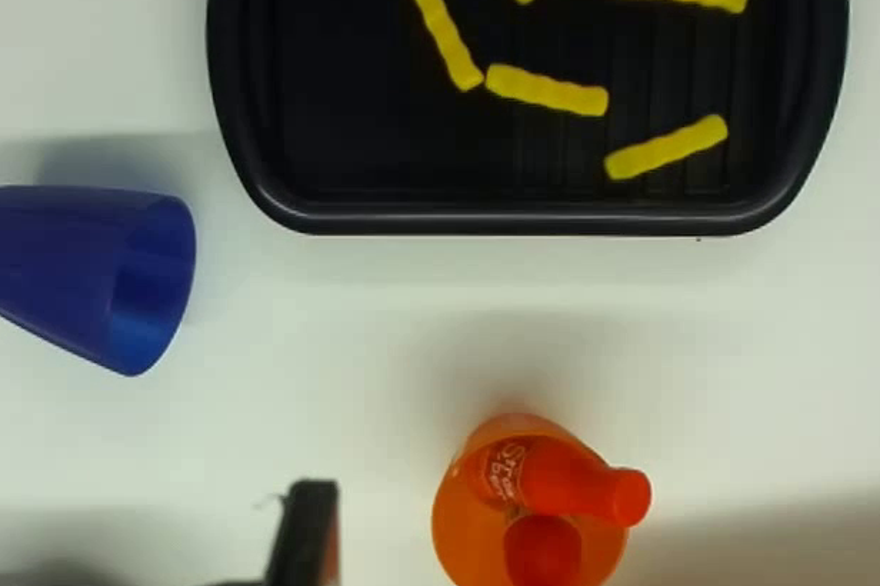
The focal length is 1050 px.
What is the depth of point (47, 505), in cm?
50.5
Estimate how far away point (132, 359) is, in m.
0.444
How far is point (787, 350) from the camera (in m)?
0.476
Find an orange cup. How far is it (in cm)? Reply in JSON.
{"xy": [473, 552], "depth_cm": 42.5}
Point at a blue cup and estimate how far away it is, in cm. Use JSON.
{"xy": [55, 265], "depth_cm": 41.2}
